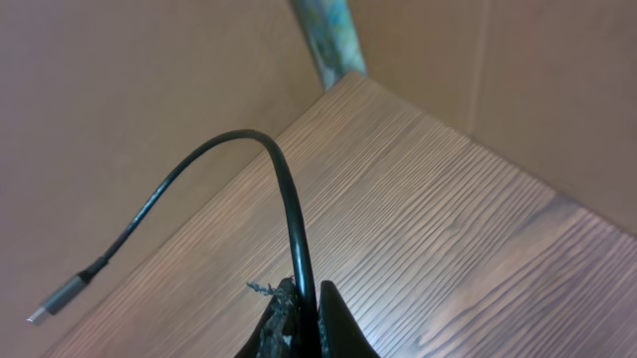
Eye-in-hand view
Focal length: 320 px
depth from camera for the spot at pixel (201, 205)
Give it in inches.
~22.0in.
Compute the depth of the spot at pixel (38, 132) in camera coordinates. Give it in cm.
~34.2cm.
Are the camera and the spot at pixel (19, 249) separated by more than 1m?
Nope.
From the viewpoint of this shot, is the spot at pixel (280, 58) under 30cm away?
Nope.
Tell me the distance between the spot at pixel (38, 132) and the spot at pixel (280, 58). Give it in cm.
~31.0cm.
